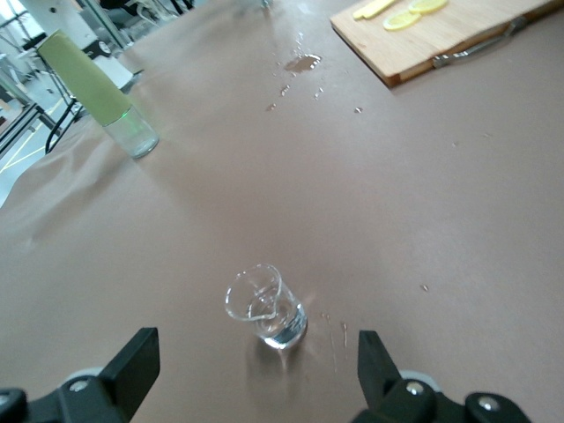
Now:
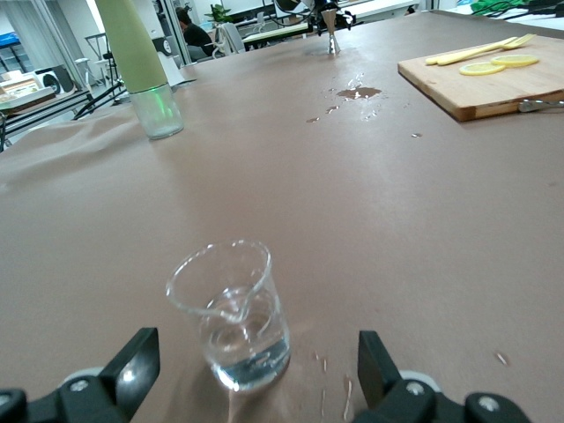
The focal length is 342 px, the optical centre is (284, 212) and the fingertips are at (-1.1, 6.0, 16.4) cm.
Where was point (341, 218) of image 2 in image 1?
[317, 208]
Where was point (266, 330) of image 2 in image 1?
[290, 311]
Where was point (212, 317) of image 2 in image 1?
[258, 319]
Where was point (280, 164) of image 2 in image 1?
[257, 164]
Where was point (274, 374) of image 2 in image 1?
[300, 332]
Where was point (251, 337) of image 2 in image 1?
[284, 318]
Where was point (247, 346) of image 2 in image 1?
[280, 322]
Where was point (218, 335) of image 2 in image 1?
[261, 320]
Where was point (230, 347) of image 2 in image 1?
[272, 327]
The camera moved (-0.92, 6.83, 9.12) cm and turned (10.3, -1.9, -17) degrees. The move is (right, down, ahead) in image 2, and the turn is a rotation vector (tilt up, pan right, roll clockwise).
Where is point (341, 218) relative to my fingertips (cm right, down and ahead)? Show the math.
Same point in image 1: (317, 208)
Lens distortion: small
Without the rotation = (317, 208) rotated by (-10.3, 1.9, 17) degrees = (320, 281)
Shift in y = 281 − 218 = 63 px
Pixels from centre = 281 − 212 = 69 px
Depth = (focal length × move down − pixels from centre × move ahead) / shift = (342 × 6.83 − 69 × 9.12) / 63 = (2335.86 − 629.28) / 63 = 1706.58 / 63 = 27.1 cm
Right of the camera = (x − centre x) × depth / focal length = (341 − 284) × 27.1 / 342 = 4.5 cm
Down from the camera = (y − centre y) × depth / focal length = (218 − 212) × 27.1 / 342 = 0.5 cm
Offset = (right, down, depth) − fingertips = (4.5, 0.5, 27.1) − (-1.1, 6.0, 16.4) = (5.6, -5.5, 10.7) cm
Between the fingers? no
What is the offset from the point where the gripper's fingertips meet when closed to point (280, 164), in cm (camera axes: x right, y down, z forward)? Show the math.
Same point in image 1: (257, 164)
Lens distortion: small
Without the rotation = (257, 164) rotated by (-10.3, 1.9, 17) degrees = (274, 221)
Shift in y = 221 − 164 = 57 px
Pixels from centre = 221 − 212 = 9 px
Depth = (focal length × move down − pixels from centre × move ahead) / shift = (342 × 6.83 − 9 × 9.12) / 57 = (2335.86 − 82.08) / 57 = 2253.78 / 57 = 39.5 cm
Right of the camera = (x − centre x) × depth / focal length = (280 − 284) × 39.5 / 342 = -0.5 cm
Down from the camera = (y − centre y) × depth / focal length = (164 − 212) × 39.5 / 342 = -5.5 cm
Offset = (right, down, depth) − fingertips = (-0.5, -5.5, 39.5) − (-1.1, 6.0, 16.4) = (0.6, -11.5, 23.1) cm
Between the fingers? no
